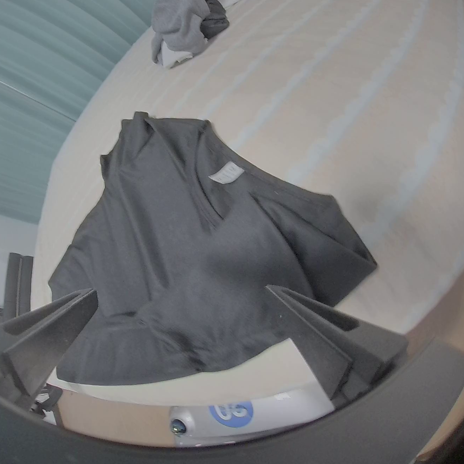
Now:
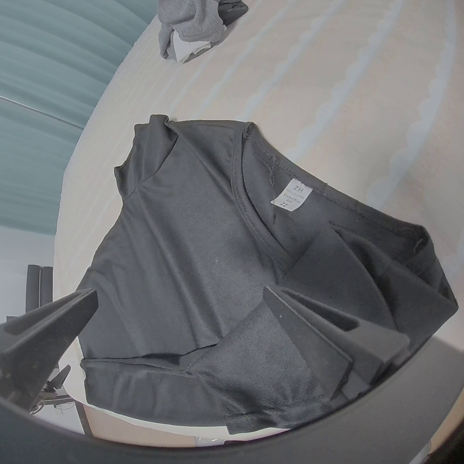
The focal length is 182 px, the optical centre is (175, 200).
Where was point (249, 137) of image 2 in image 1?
[204, 132]
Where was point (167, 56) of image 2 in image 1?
[157, 61]
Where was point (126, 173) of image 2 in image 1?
[110, 160]
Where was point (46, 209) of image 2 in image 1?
[32, 197]
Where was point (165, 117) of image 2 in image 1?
[146, 114]
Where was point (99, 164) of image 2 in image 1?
[88, 153]
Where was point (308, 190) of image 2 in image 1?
[240, 170]
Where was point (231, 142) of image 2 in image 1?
[191, 135]
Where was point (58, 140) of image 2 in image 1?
[50, 129]
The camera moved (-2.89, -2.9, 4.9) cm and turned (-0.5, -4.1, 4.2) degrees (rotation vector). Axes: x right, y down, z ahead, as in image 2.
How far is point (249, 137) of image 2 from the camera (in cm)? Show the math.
Same point in image 1: (204, 132)
Lens distortion: too large to triangulate
Depth by eye ≈ 17.3 cm
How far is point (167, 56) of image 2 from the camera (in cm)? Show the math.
Same point in image 1: (157, 61)
Lens distortion: too large to triangulate
Depth by eye ≈ 39.0 cm
